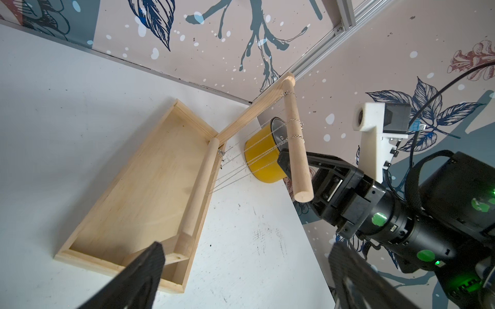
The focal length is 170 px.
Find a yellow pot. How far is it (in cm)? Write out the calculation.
Pixel: (270, 174)
Edges: (266, 125), (266, 182)
Apparent span = 182 - 125 = 57 px
Physical span ≈ 16.2 cm
Depth = focal length * physical span / apparent span = 170 * 16.2 / 57 = 48.3 cm
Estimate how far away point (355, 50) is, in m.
0.557
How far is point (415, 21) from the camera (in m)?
0.465
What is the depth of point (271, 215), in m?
0.507
